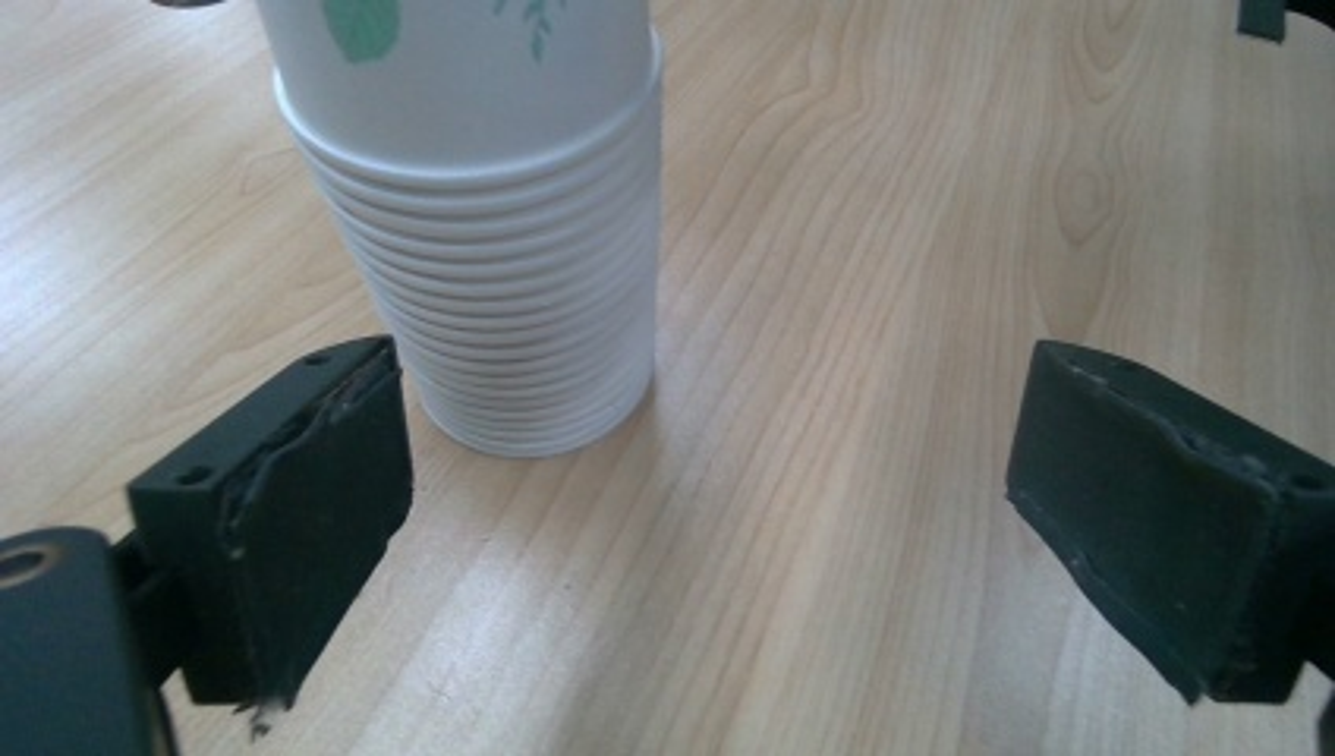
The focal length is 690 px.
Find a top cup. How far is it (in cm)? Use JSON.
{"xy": [451, 89], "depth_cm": 10.1}
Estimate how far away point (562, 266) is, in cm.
13.4
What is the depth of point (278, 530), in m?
0.068
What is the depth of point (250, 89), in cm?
28.3
